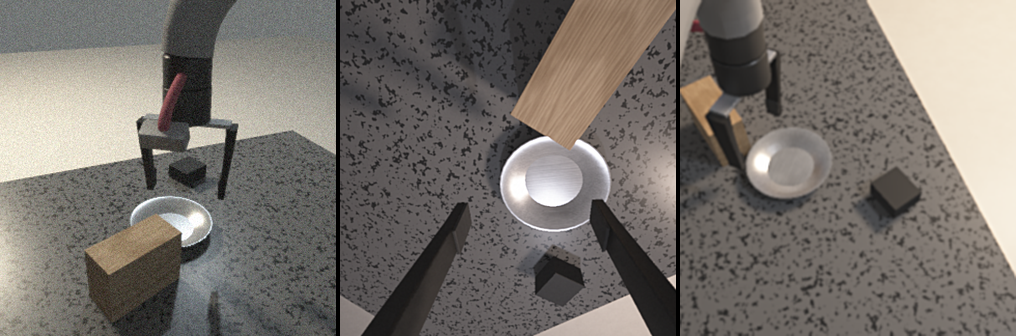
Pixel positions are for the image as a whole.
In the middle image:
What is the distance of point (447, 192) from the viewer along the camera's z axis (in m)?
0.302

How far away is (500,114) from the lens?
9.28 inches

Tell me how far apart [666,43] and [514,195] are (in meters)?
0.257

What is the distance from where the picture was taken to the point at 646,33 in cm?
10.7

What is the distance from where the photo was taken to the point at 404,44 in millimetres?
217

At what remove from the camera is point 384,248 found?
37.8 centimetres

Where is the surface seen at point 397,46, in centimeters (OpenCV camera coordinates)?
(-12.9, -14.6, 21.9)

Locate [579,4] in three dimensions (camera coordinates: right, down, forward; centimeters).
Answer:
(4.7, -10.7, 10.6)

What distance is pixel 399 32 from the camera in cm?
21.2

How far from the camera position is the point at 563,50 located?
0.119m

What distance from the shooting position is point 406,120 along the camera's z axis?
0.260 metres

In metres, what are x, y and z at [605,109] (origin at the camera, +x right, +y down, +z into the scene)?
(0.124, -0.074, 0.212)

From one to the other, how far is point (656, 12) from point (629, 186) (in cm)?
21.3

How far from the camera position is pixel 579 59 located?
0.120 metres
